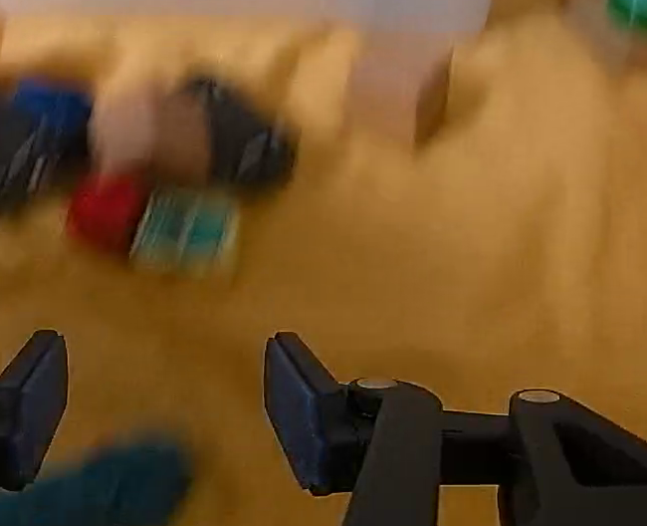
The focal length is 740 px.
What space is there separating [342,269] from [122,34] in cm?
15.4

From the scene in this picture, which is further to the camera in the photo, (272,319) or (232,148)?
(232,148)

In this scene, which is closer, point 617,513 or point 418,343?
point 617,513

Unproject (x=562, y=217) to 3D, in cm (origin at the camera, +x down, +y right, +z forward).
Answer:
(-1.3, 8.2, 24.4)

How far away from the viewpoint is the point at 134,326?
215mm

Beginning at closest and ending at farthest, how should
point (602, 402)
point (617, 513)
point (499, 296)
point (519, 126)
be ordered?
point (617, 513), point (602, 402), point (499, 296), point (519, 126)

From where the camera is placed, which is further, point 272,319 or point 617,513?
point 272,319

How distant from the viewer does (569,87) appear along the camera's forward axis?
11.41 inches

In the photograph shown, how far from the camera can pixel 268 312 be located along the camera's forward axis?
0.721 ft

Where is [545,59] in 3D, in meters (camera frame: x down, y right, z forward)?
(-0.084, 0.099, 0.304)

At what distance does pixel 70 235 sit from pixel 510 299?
14.0 centimetres

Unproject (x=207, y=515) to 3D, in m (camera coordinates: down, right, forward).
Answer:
(0.064, -0.027, 0.179)

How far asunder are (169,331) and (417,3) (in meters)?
0.175

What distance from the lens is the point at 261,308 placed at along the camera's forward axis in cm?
22.0

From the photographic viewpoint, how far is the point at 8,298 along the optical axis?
22.0cm

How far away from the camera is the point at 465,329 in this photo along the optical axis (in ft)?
0.710

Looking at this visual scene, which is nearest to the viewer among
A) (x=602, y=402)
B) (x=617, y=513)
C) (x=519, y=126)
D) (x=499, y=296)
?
(x=617, y=513)

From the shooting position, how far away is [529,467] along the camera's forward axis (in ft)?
0.259

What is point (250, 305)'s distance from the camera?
0.725ft

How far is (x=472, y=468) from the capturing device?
0.321ft

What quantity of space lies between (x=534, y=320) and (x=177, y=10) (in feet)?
0.661

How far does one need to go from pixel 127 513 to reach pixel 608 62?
0.859 feet

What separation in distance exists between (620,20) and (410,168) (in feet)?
0.465
